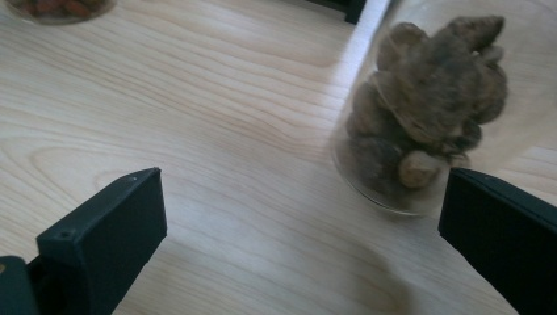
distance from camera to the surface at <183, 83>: 152 mm.
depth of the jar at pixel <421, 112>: 86 mm.
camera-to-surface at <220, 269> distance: 101 mm.
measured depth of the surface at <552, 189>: 142 mm.
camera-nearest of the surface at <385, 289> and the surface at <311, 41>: The surface at <385, 289>.
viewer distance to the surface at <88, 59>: 154 mm.
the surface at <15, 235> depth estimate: 99 mm.
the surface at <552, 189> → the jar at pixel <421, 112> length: 114 mm.
